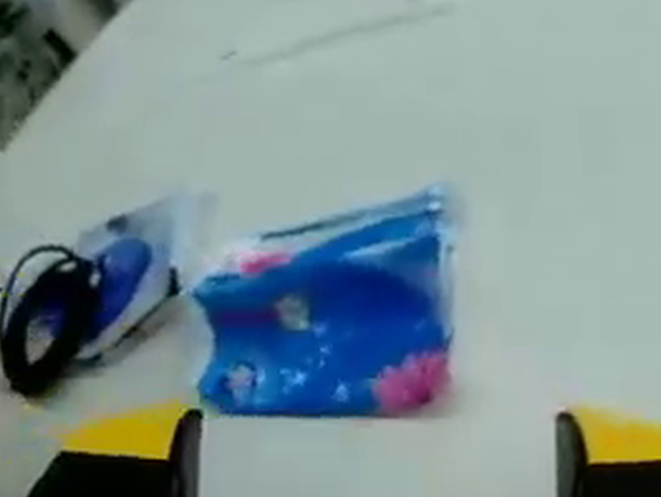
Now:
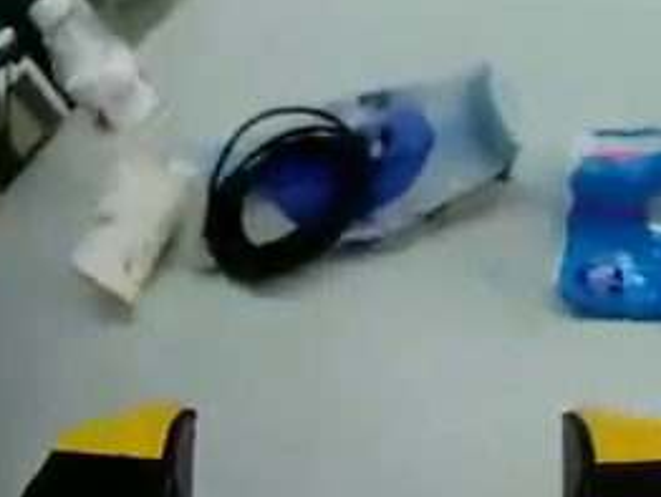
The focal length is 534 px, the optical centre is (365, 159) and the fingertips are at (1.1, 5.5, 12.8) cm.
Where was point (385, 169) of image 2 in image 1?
[105, 294]
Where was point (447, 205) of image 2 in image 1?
[141, 322]
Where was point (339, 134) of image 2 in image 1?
[76, 267]
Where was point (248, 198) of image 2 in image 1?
[29, 326]
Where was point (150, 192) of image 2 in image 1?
out of view
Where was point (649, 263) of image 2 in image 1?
[280, 362]
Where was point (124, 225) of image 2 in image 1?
out of view
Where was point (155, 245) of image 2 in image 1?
out of view
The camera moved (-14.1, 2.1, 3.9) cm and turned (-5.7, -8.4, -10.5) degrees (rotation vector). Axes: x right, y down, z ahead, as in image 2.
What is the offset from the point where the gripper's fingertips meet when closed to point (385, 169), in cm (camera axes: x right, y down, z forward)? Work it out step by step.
Match in image 1: (105, 294)
Lens distortion: too large to triangulate
Depth ≈ 30.1 cm
Right of the camera = (x - centre x) · depth / focal length = (385 - 365) · 30.1 / 534 = 1.1 cm
Down from the camera = (y - centre y) · depth / focal length = (169 - 159) · 30.1 / 534 = 0.6 cm
Offset = (right, down, depth) - fingertips = (1.1, 0.6, 30.1) - (1.1, 5.5, 12.8) = (0.0, -4.9, 17.3) cm
Would closing now pinch that exact spot? no
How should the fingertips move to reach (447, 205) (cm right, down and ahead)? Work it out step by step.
Match in image 1: (141, 322)
Lens distortion: too large to triangulate
Depth ≈ 27.2 cm
Right of the camera = (x - centre x) · depth / focal length = (447 - 365) · 27.2 / 534 = 4.2 cm
Down from the camera = (y - centre y) · depth / focal length = (205 - 159) · 27.2 / 534 = 2.3 cm
Offset = (right, down, depth) - fingertips = (4.2, 2.3, 27.2) - (1.1, 5.5, 12.8) = (3.1, -3.2, 14.4) cm
Would closing now pinch that exact spot? no
